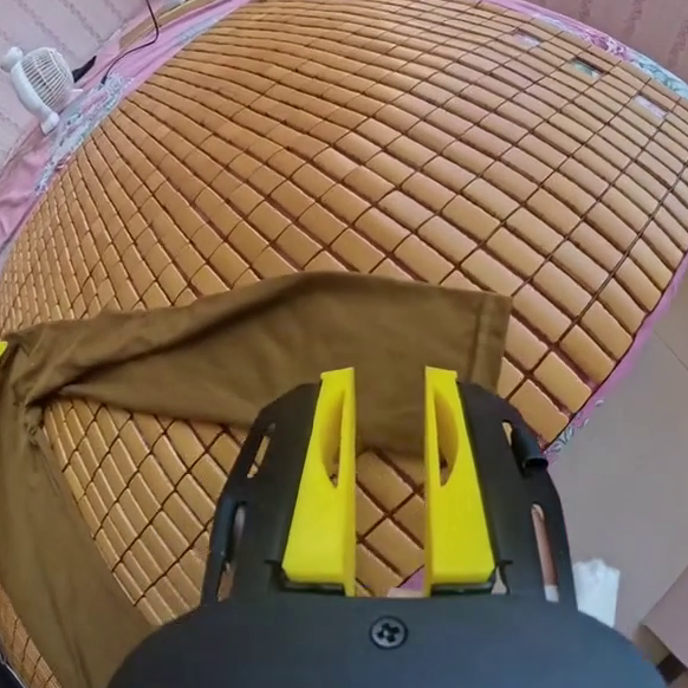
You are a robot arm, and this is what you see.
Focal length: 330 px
**Question:** In this photo, does the spot at pixel <134, 232> lie less than 20 cm from the point the shot was taken from?
1. Yes
2. No
**Answer:** 2

**Question:** How much distance separates the camera from the spot at pixel <662, 175>?
1. 8.1 cm
2. 16.6 cm
3. 23.7 cm
4. 11.6 cm
**Answer:** 2

**Question:** What's the range from the camera to the spot at pixel <416, 201>?
1. 21.7 cm
2. 39.7 cm
3. 72.9 cm
**Answer:** 1

**Question:** Range to the spot at pixel <199, 545>?
1. 14.1 cm
2. 20.8 cm
**Answer:** 2

